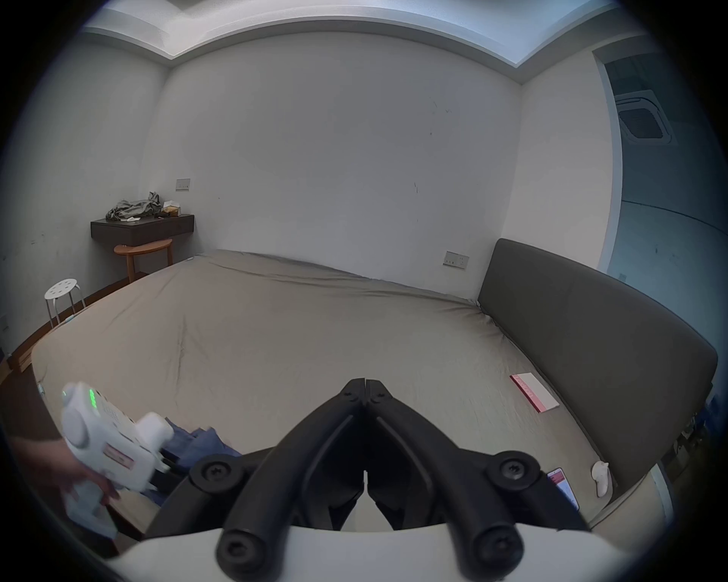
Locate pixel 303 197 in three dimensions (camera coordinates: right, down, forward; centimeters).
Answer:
(-38.2, -60.1, 126.9)

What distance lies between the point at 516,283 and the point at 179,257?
8.261 ft

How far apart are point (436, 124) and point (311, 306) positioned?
1342 millimetres

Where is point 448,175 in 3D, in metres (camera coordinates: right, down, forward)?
(0.544, -0.744, 1.184)

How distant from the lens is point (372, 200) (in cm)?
126.7

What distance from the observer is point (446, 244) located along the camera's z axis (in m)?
1.347

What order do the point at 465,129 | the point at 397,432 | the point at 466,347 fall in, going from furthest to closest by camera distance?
the point at 465,129
the point at 466,347
the point at 397,432

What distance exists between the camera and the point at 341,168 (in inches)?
47.26

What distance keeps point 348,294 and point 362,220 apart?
1.670 feet

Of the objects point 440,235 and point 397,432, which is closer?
point 397,432

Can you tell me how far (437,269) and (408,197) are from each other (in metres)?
0.516

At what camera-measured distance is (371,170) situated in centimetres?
120.0

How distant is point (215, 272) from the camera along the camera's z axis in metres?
0.999

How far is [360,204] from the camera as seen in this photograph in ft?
4.193

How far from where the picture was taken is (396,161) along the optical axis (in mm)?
1173

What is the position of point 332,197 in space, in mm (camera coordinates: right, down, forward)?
(-194, -591, 1267)

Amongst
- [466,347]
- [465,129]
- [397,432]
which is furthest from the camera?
[465,129]

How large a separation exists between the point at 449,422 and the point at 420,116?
1573 millimetres

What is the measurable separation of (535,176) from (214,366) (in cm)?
177.4

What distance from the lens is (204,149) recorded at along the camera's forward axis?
43.98 inches

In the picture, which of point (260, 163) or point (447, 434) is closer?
point (447, 434)

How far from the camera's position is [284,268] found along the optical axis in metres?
1.242

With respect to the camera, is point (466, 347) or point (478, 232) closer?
point (466, 347)
